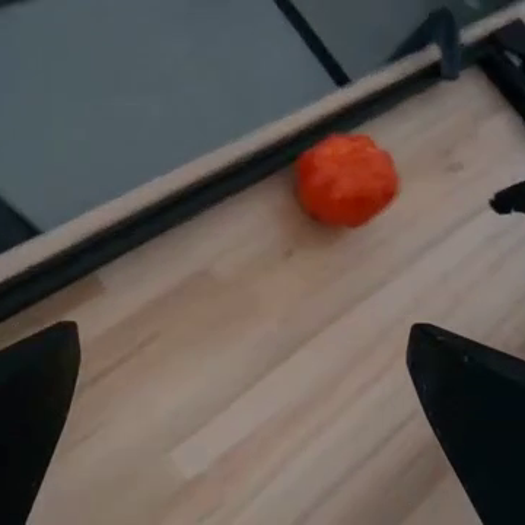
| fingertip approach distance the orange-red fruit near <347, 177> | 0.262 meters. |
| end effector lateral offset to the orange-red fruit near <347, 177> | Right by 0.093 meters. |
